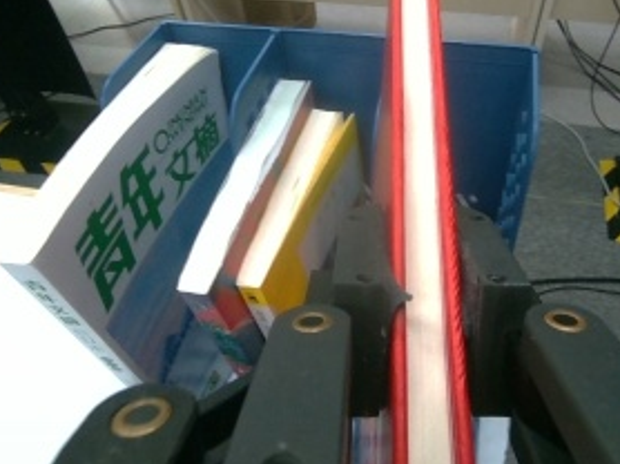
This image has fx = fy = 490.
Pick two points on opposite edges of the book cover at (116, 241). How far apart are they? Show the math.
Real span ≈ 16.9 cm
Edge pixels: (113, 368), (121, 92)
Apparent span = √((121 − 113)² + (368 − 92)²) = 276 px
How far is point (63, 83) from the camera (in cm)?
158.3
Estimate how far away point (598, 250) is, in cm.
126.3
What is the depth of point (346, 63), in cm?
32.2
